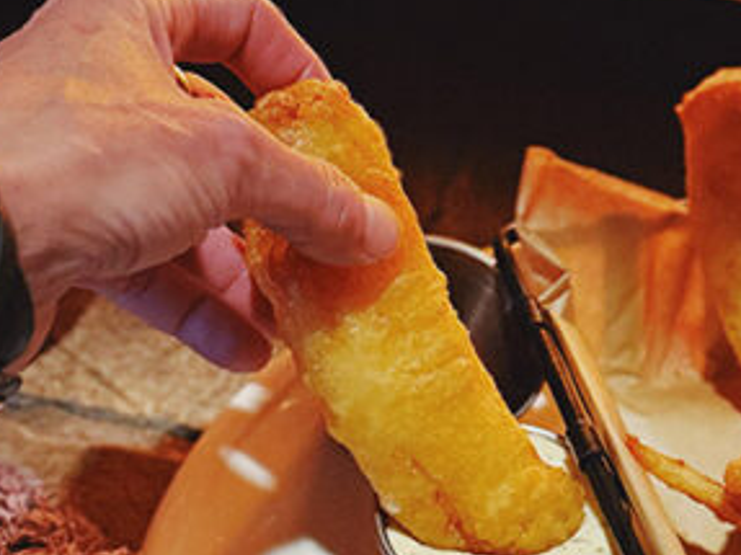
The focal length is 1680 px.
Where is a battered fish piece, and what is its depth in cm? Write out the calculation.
Pixel: (401, 357)
Edges: (267, 99), (504, 553)
Apparent size = √((504 - 267)² + (553 - 99)²) = 512 px
Actual size ≈ 12.9 cm
Distance from the camera = focal length · actual size / apparent size = 1680 · 12.9 / 512 = 42.3 cm
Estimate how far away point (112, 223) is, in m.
0.345
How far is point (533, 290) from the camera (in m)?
0.474
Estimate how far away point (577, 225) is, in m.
0.506
